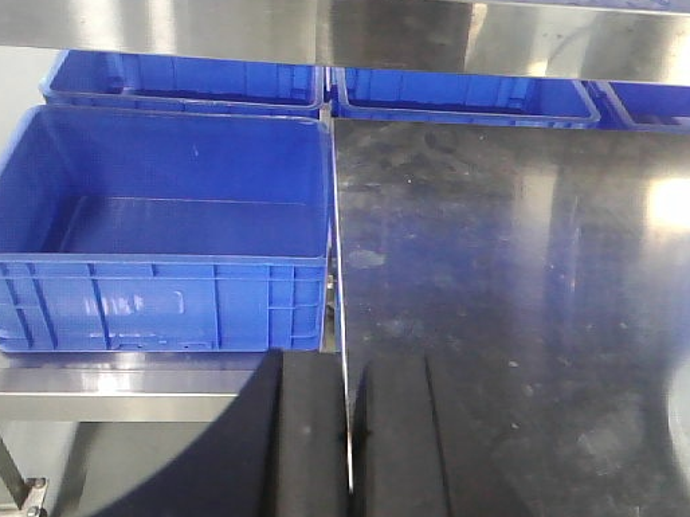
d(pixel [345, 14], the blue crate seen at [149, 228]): 66.8 centimeters
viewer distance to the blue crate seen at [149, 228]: 106.5 centimeters
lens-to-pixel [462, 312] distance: 40.1 centimeters
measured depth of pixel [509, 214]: 47.5 centimeters
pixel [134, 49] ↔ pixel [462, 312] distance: 31.3 centimeters
